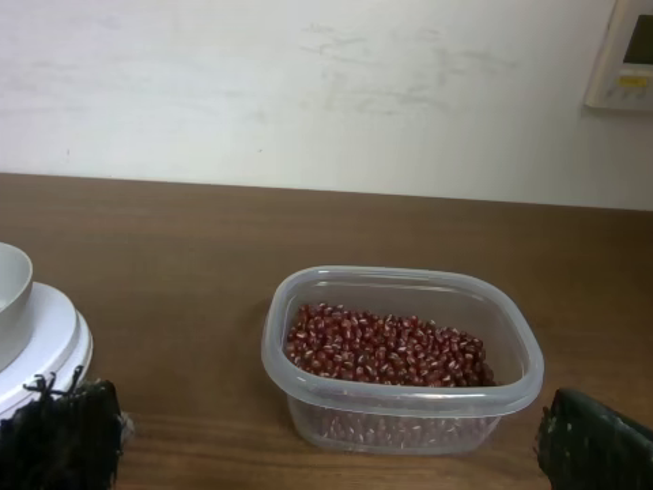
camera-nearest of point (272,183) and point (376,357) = Point (376,357).
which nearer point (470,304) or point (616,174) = Point (470,304).
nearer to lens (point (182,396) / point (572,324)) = Point (182,396).
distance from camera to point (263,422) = 290 mm.
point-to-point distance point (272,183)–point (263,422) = 394 mm.
